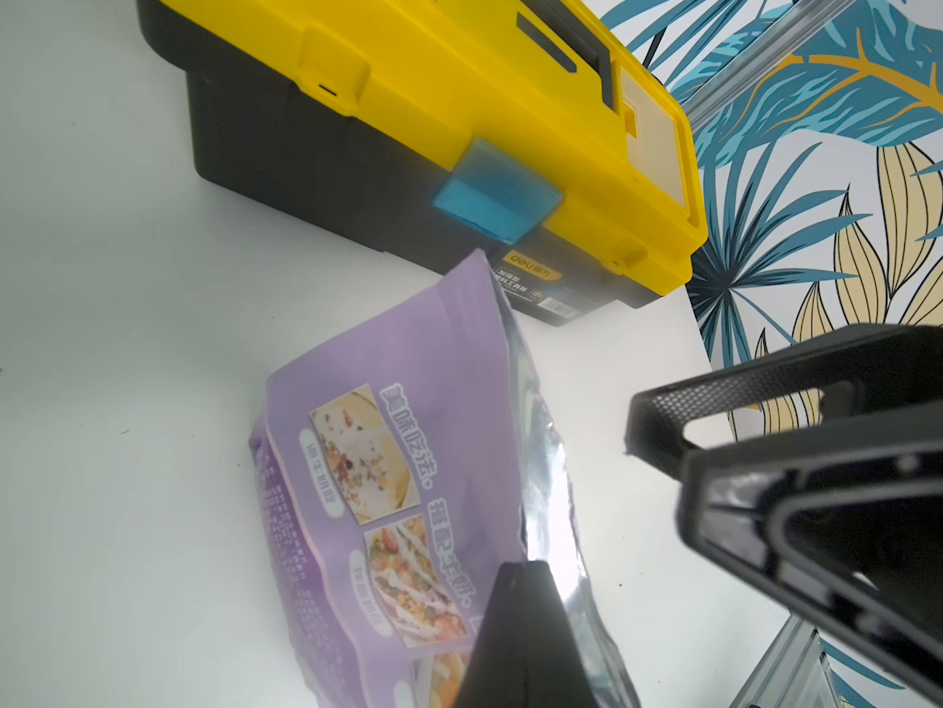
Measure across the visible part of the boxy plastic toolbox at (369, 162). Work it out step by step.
True size ≈ 36.8 cm
Edges: (194, 162), (695, 162)
Apparent size = 695 - 194 = 501 px
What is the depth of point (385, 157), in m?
0.228
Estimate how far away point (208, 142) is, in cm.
23.7
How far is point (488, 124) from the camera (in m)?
0.216
